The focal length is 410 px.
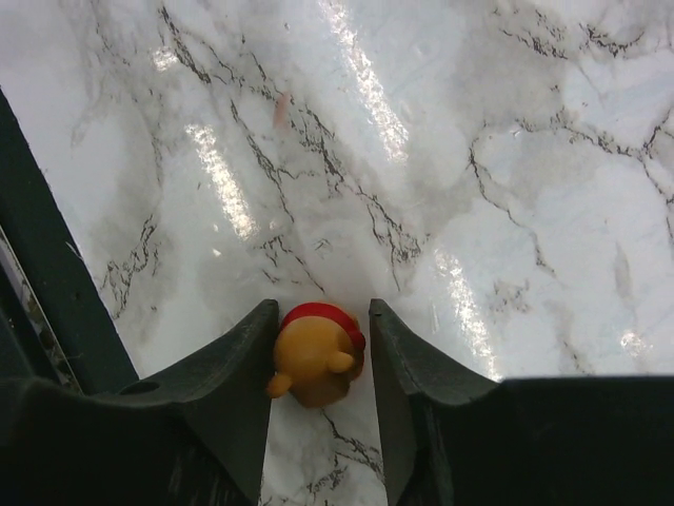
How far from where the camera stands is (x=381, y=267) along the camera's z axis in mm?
151

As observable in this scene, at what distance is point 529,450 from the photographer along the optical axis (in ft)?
0.105

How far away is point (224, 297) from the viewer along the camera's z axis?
15.4 cm

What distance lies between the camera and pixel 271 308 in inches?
5.33

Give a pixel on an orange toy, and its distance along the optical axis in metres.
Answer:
(311, 365), 0.111 metres

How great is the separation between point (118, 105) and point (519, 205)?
149mm

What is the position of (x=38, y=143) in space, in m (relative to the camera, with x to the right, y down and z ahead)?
(-0.112, -0.041, 0.151)

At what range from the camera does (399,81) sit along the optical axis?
144 millimetres

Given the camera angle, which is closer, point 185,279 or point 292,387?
point 292,387

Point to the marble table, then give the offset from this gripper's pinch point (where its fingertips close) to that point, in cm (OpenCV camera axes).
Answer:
(506, 158), offset (6.5, -5.4, -0.4)

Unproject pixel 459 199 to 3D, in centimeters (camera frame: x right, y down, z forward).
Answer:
(4.3, -2.0, 14.8)

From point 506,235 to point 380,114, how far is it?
0.204 ft

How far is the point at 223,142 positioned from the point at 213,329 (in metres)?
0.069

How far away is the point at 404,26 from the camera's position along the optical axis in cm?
14.2

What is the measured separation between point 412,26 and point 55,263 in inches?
6.21

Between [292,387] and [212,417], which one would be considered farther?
[292,387]

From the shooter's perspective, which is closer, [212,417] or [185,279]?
[212,417]

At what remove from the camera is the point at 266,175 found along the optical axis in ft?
0.490

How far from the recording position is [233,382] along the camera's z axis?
84mm
